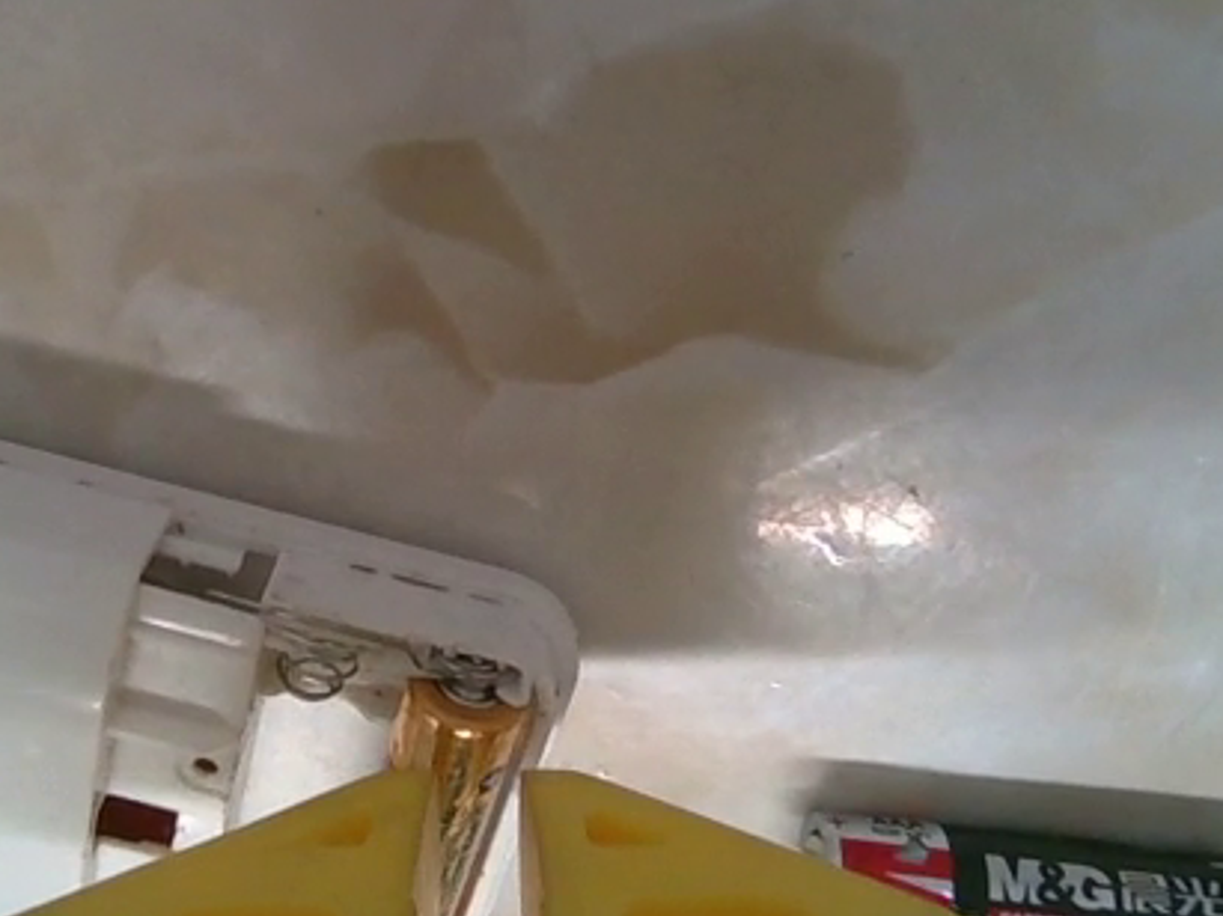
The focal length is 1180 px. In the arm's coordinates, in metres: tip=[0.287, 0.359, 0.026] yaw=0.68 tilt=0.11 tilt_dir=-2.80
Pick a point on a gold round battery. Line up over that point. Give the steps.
Gold round battery: pixel (456, 742)
Spot straight below the gripper: (485, 795)
Error right in the picture ≈ -0.001 m
Error up in the picture ≈ 0.006 m
Picture right, in the arm's axes = (cos(yaw), sin(yaw)) = (cos(0.68), sin(0.68)) = (0.778, 0.629)
Picture up, in the arm's axes = (-sin(yaw), cos(yaw)) = (-0.629, 0.778)
Move = error right × picture right + error up × picture up = -0.001 × (0.778, 0.629) + 0.006 × (-0.629, 0.778) = (-0.005, 0.004) m
Goal = tip + move = (0.287, 0.359) + (-0.005, 0.004) = (0.282, 0.363) m
Length of the move = √((-0.005)² + 0.004²) = 0.006 m
Lined up to begin with (within 0.02 m)? 0.006 < 0.02, so yes
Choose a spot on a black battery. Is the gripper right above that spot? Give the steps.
Black battery: pixel (1203, 908)
Spot straight below the gripper: (485, 795)
Error right in the picture ≈ 0.063 m
Error up in the picture ≈ -0.014 m
Picture right, in the arm's axes = (cos(yaw), sin(yaw)) = (cos(0.68), sin(0.68)) = (0.778, 0.629)
Picture up, in the arm's axes = (-sin(yaw), cos(yaw)) = (-0.629, 0.778)
Move = error right × picture right + error up × picture up = 0.063 × (0.778, 0.629) + (-0.014) × (-0.629, 0.778) = (0.058, 0.029) m
Goal = tip + move = (0.287, 0.359) + (0.058, 0.029) = (0.345, 0.388) m
Length of the move = √(0.058² + 0.029²) = 0.065 m
Lined up (within 0.02 m)? 0.065 ≥ 0.02, so no
